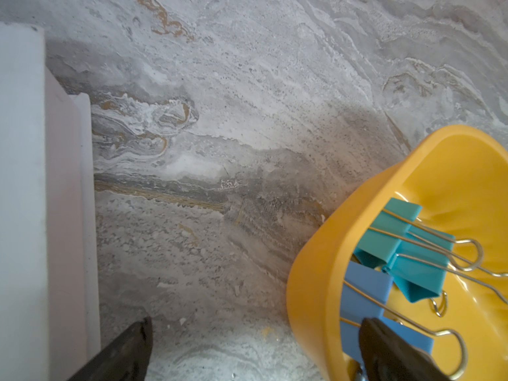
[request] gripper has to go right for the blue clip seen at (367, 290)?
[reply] yes
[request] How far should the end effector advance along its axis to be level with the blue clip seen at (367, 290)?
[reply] 30 millimetres.
